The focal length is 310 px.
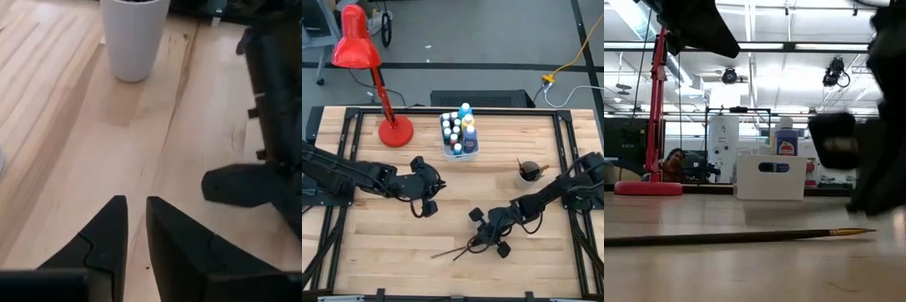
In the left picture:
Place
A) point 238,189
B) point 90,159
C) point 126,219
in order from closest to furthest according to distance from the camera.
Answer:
1. point 126,219
2. point 238,189
3. point 90,159

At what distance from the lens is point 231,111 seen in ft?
1.37

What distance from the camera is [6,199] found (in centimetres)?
31.1

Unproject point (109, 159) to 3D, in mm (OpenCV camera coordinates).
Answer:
(-49, 10, 354)

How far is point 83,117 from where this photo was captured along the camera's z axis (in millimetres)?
387

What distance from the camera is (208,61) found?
0.47 m

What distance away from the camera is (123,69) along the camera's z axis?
0.41 metres

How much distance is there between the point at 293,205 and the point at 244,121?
0.15 m

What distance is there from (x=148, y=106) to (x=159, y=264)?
33.3 cm

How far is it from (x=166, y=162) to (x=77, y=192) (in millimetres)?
107

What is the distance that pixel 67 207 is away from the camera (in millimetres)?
314

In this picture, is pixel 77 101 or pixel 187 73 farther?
pixel 187 73

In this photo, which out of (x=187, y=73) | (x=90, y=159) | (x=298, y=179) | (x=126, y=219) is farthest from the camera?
(x=187, y=73)

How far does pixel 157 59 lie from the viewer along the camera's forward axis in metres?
0.47

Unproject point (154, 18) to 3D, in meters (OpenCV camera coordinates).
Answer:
(0.003, -0.149, 0.355)

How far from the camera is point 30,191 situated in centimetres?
31.9

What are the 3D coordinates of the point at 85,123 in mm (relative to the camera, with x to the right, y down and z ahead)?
(-83, -34, 382)

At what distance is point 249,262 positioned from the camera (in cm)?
6.4

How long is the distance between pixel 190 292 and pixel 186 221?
22 mm

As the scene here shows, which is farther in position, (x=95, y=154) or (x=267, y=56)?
(x=95, y=154)

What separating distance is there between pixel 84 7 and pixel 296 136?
0.43 m

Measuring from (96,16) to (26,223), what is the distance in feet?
1.23

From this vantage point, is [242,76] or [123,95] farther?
[242,76]
